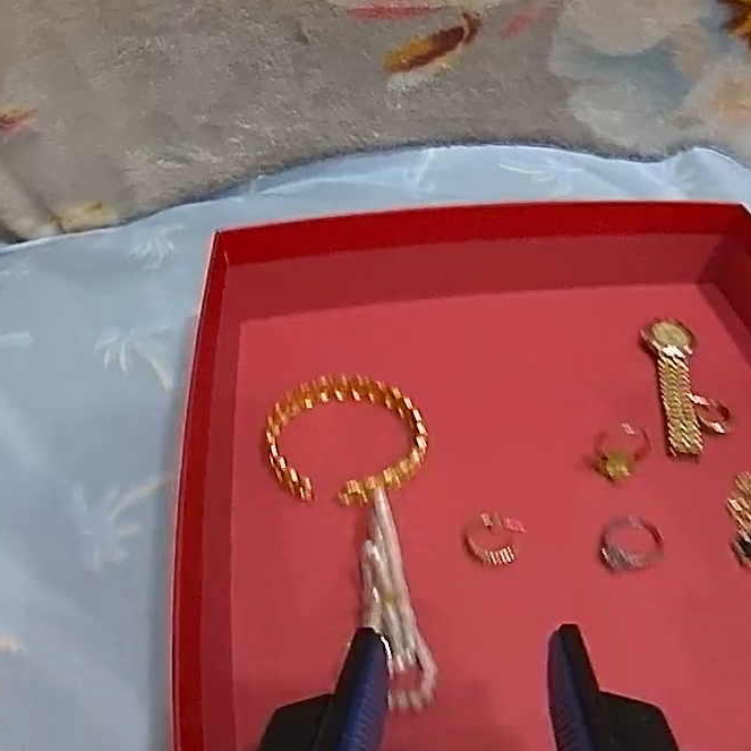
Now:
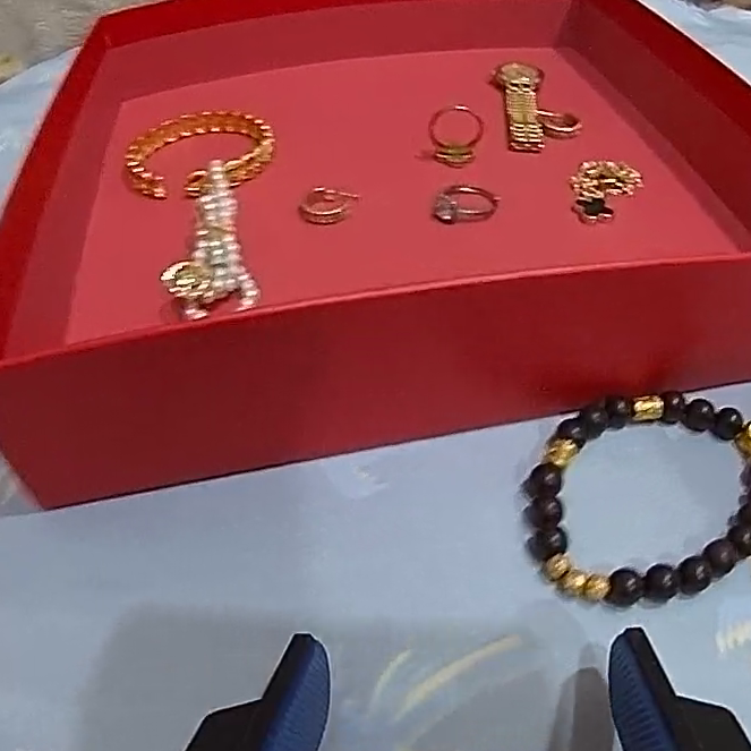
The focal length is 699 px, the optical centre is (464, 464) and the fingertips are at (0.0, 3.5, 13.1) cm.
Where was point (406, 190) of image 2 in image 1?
[573, 525]
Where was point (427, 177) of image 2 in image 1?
[593, 502]
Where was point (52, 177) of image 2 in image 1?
[204, 471]
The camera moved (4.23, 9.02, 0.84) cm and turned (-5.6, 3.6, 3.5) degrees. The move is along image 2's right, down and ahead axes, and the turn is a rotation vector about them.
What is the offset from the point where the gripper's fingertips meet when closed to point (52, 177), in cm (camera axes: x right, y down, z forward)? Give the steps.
Match in image 1: (204, 471)
Lens distortion: too large to triangulate
Depth by eye ≈ 18.0 cm
Right of the camera ≈ -13.1 cm
Down from the camera ≈ -9.1 cm
Offset = (right, down, depth) - fingertips = (-13.1, -9.1, 18.0) - (0.0, 3.5, 13.1) = (-13.1, -12.6, 4.9) cm
Between the fingers? no
